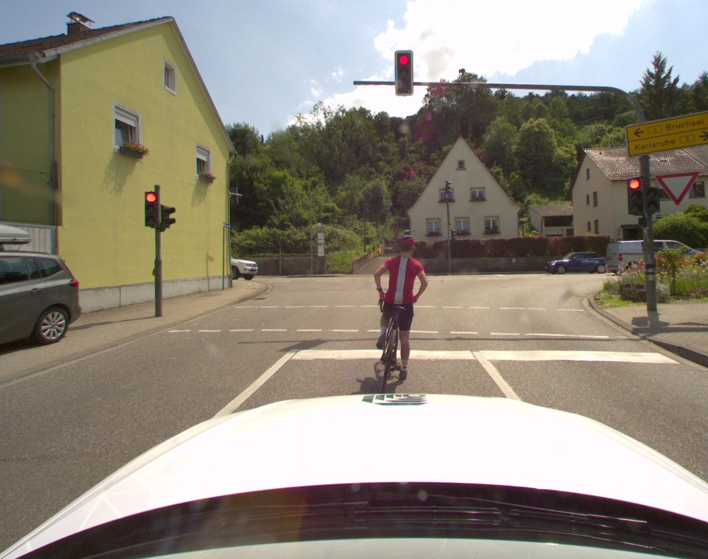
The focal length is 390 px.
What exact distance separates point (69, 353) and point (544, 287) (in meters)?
14.1

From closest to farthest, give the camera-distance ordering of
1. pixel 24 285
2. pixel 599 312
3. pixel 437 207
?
pixel 24 285 < pixel 599 312 < pixel 437 207

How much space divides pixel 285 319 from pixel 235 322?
3.73 feet

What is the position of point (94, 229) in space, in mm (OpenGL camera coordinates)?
(-6828, 1342, -10926)

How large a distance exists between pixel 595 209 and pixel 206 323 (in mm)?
37928

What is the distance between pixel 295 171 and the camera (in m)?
66.8

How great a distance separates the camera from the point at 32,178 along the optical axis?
10171 millimetres

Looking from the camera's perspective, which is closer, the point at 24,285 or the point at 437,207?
the point at 24,285

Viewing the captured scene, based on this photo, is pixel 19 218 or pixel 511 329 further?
pixel 19 218

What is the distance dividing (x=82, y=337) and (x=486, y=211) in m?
31.3

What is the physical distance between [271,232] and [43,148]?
24.9 meters

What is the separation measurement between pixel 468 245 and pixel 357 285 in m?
14.5

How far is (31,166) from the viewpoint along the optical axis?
10149 mm

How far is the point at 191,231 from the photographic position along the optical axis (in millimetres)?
15128

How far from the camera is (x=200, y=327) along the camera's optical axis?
871 cm

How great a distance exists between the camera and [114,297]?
11.6m

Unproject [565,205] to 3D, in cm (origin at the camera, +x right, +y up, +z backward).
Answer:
(2904, 999, -4999)

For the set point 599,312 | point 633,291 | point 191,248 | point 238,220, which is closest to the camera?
point 599,312

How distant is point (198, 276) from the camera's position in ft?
51.3

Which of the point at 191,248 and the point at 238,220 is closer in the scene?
the point at 191,248

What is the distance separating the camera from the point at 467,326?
292 inches

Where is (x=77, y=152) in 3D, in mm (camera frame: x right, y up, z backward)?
(-6987, 3244, -10342)

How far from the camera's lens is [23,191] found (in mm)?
10275
